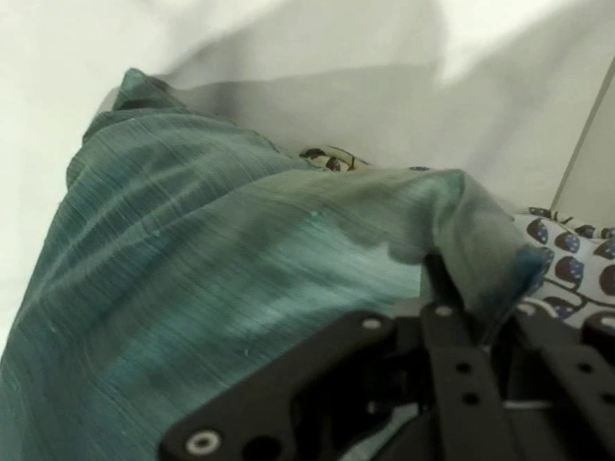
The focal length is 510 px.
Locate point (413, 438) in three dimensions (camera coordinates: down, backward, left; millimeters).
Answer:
(36, -86, -18)

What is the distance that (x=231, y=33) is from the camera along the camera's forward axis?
0.35 m

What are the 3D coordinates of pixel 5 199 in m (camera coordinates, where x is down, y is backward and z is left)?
(-0.024, -0.421, 0.230)

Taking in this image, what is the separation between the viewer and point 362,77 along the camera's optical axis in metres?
0.36

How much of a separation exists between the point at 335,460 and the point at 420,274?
0.216 ft

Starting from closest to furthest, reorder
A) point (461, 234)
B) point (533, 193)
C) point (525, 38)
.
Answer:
point (461, 234) < point (525, 38) < point (533, 193)

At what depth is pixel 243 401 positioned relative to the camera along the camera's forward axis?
9.5 cm

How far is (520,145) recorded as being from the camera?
0.38 metres

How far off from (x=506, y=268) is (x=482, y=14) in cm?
27.2

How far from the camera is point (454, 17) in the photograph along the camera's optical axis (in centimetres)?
34.0

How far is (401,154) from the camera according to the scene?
387mm

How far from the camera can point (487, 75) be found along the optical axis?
1.164 ft

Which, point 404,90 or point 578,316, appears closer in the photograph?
point 578,316

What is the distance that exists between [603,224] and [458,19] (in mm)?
187

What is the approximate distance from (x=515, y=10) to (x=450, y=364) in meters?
0.32

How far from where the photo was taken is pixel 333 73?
0.36 meters

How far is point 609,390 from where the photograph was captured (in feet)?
0.28

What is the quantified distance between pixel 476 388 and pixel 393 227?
0.260ft

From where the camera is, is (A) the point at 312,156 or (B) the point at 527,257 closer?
(B) the point at 527,257

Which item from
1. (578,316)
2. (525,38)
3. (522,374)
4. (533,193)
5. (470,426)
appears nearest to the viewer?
(470,426)

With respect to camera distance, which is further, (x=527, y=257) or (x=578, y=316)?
(x=578, y=316)

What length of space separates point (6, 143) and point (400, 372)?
1.250ft

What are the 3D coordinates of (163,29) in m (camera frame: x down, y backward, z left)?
(-0.135, -0.356, 0.095)
